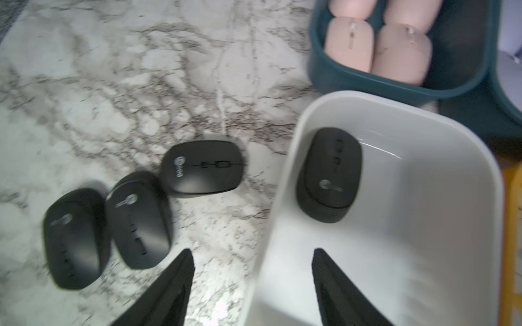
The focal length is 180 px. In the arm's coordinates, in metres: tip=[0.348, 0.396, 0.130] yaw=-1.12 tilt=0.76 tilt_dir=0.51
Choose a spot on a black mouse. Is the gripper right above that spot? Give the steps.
Black mouse: at (77, 239)
Where the gripper would land: (261, 239)
Error right in the image ≈ -0.191 m
Error up in the image ≈ -0.001 m
Image right, in the arm's axes = (cos(yaw), sin(yaw)) = (cos(-1.12), sin(-1.12)) = (0.436, -0.900)
Image up, in the arm's axes = (-sin(yaw), cos(yaw)) = (0.900, 0.436)
Move = error right * image right + error up * image up = -0.191 * (0.436, -0.900) + (-0.001) * (0.900, 0.436) = (-0.084, 0.171) m
New position = tip + move = (0.348, 0.396) + (-0.084, 0.171) = (0.264, 0.567) m
Length of the move = sqrt((-0.084)^2 + 0.171^2) = 0.191 m
Lined up (within 0.02 m)? 0.191 >= 0.02, so no
